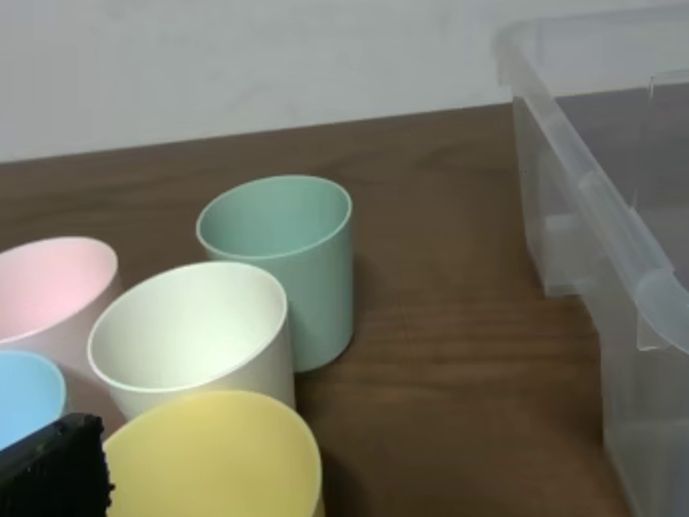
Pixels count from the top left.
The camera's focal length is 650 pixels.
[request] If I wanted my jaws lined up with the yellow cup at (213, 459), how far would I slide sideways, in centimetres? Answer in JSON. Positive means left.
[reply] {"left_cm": 6.6}
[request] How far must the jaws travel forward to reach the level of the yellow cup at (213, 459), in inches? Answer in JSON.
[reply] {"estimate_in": 3.7}
